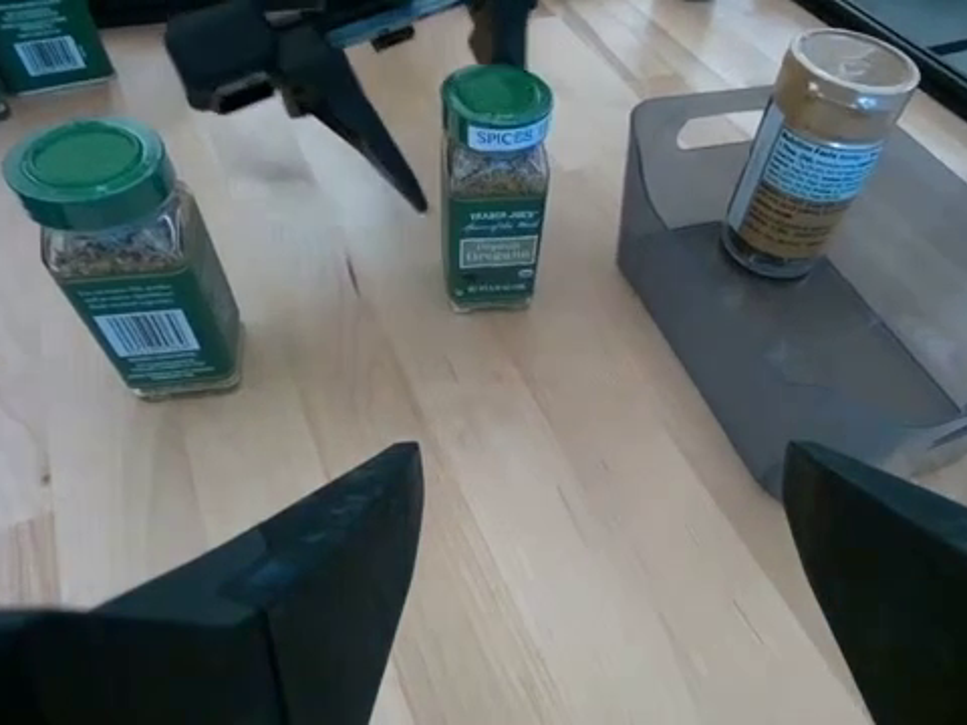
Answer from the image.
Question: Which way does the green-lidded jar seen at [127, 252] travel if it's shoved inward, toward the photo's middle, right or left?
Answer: right

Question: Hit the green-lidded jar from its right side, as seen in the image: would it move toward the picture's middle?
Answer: no

